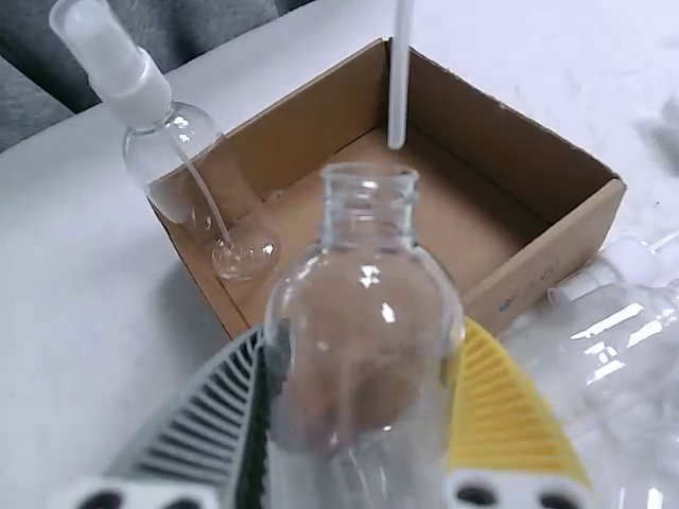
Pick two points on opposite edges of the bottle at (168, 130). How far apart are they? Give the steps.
Real size ≈ 3.6 cm
Edges: (124, 158), (202, 110)
Size in the image = √((202 − 124)² + (158 − 110)²) = 92 px
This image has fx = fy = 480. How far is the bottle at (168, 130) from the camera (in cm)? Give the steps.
Distance from the camera = focal length × real size / size in the image = 480 × 3.6 / 92 = 18.8 cm
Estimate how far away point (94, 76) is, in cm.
15.8
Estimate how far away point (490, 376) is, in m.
0.099
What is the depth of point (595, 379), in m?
0.204
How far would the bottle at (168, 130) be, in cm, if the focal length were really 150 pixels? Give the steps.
Distance from the camera = focal length × real size / size in the image = 150 × 3.6 / 92 = 5.9 cm
